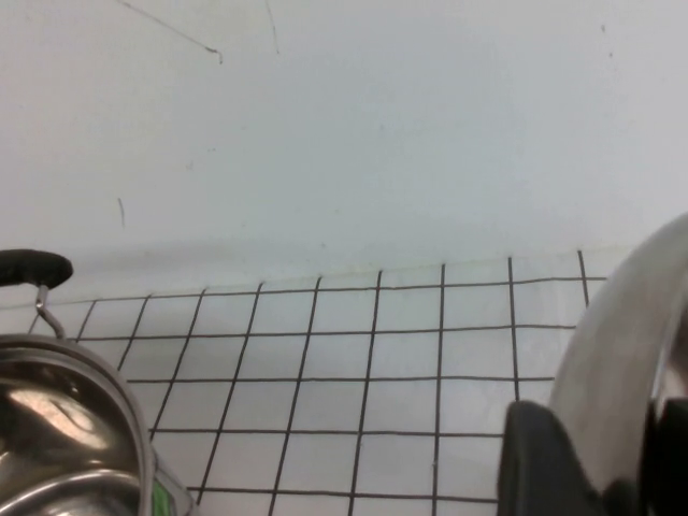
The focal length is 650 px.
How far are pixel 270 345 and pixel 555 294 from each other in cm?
21.0

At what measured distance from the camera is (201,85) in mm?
379

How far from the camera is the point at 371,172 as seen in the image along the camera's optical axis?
41.8cm

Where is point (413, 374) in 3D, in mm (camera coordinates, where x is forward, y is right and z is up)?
(444, 49, -70)

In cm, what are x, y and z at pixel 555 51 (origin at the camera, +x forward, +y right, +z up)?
(34.2, 11.1, 11.5)

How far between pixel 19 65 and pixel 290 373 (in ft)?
0.85

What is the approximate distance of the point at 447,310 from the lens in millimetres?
475

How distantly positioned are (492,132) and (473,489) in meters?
0.21

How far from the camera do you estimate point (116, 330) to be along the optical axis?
1.721ft

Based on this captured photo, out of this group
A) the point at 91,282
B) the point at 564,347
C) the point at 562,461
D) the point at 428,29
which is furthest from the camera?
the point at 91,282

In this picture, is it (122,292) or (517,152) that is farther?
(122,292)

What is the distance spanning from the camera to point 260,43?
0.35 metres

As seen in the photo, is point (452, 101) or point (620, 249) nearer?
point (452, 101)

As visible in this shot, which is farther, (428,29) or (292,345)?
(292,345)

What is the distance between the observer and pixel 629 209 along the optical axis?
1.390ft

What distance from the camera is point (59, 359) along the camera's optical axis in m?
0.34

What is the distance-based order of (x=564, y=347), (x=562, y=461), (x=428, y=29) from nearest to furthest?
1. (x=562, y=461)
2. (x=428, y=29)
3. (x=564, y=347)

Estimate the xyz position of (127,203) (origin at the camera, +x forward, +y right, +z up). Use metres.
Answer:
(0.458, -0.150, 0.048)

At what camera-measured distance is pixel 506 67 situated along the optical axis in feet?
1.15

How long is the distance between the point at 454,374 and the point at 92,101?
286 mm

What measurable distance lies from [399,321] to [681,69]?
9.37 inches

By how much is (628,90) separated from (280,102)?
193mm

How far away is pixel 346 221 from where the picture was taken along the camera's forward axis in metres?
0.46
